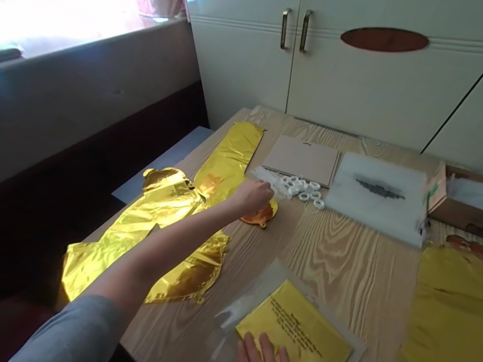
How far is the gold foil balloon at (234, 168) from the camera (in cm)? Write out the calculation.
Edges: (245, 121), (246, 223)
Actual span ≈ 30.8 cm
Apparent span = √((246 − 245)² + (223 − 121)²) = 102 px
Focal length ≈ 200 px
Depth = focal length × actual span ÷ apparent span = 200 × 30.8 ÷ 102 = 60.4 cm
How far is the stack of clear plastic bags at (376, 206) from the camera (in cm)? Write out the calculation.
Edges: (334, 176), (426, 215)
Actual span ≈ 25.9 cm
Apparent span = √((426 − 334)² + (215 − 176)²) = 100 px
Depth = focal length × actual span ÷ apparent span = 200 × 25.9 ÷ 100 = 51.8 cm
